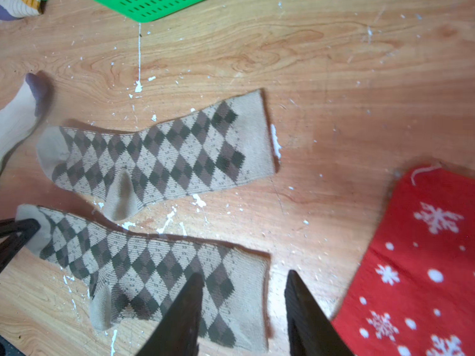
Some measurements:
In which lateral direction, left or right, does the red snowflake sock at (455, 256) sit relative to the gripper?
right
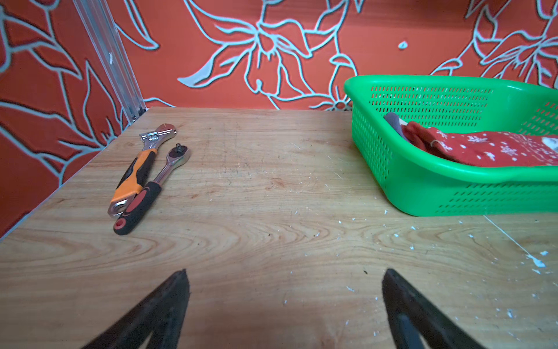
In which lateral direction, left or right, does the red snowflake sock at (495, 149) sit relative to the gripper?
right
